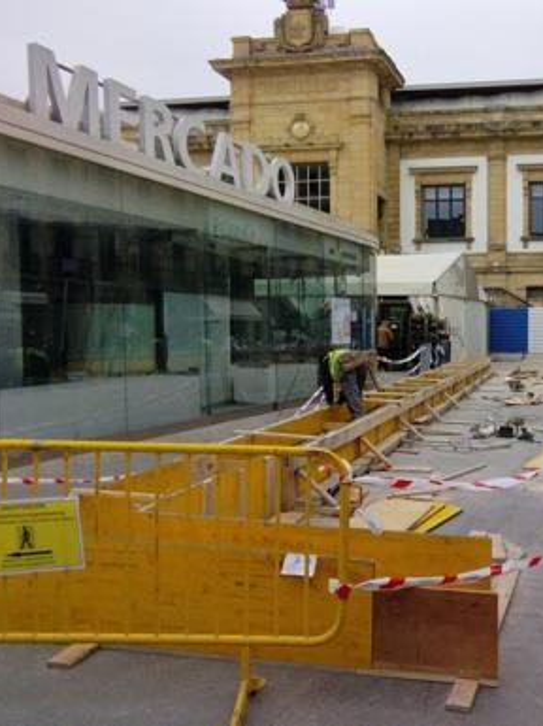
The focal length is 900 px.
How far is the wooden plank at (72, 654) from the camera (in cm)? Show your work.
Opposite edges: (49, 667), (96, 643)
Physical size ~ 26.0 cm
Size in the image = sqrt((96 - 49)**2 + (667 - 643)**2) = 53 px
Depth = focal length * physical size / size in the image = 900 * 26.0 / 53 = 441.5 cm
